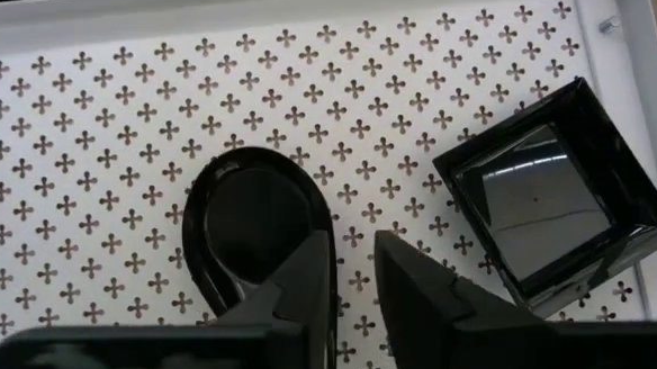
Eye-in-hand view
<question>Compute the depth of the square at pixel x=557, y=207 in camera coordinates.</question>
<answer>134 millimeters</answer>
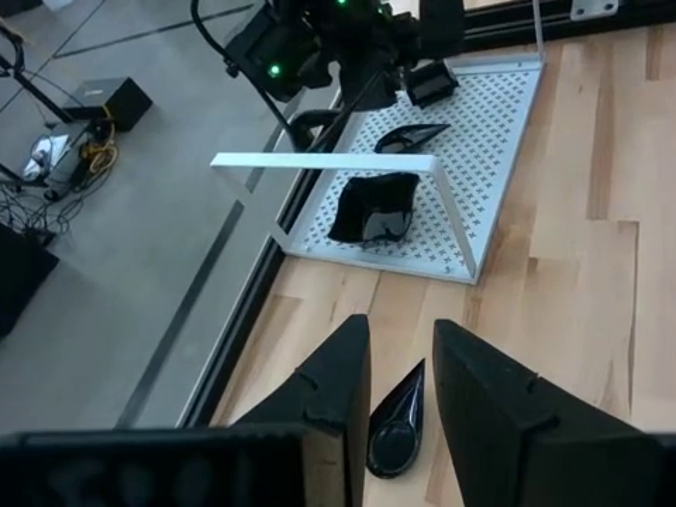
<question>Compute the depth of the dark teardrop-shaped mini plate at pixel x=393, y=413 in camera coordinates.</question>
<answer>368 millimeters</answer>
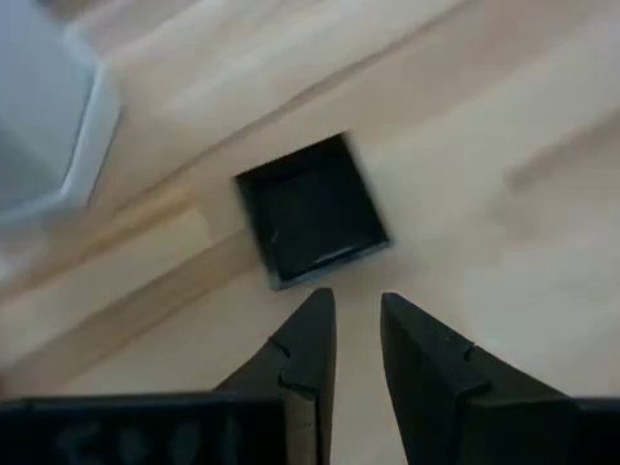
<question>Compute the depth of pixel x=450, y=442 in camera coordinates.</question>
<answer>62 millimeters</answer>
